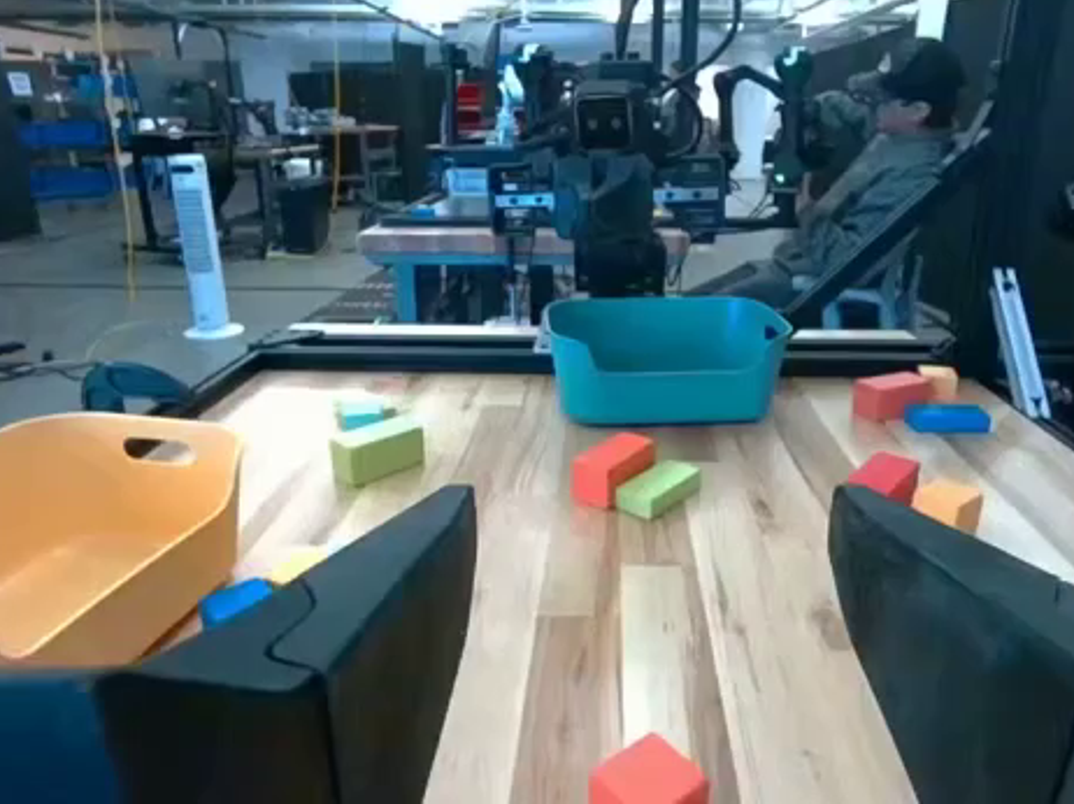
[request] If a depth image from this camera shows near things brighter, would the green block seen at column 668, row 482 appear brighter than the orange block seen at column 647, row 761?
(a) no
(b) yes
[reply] a
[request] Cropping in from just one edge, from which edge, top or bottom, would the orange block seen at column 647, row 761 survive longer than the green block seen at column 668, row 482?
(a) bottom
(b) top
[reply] b
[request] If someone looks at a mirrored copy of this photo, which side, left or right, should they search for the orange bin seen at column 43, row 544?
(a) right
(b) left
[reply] a
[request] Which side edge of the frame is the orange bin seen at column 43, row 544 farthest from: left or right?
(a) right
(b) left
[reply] a
